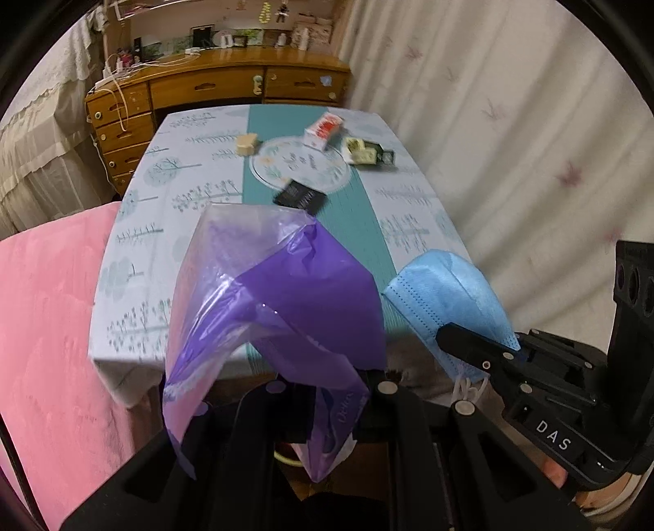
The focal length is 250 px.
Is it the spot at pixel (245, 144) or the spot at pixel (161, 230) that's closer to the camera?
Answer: spot at pixel (161, 230)
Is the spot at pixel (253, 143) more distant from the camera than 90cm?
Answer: No
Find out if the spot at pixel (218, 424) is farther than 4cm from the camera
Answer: Yes
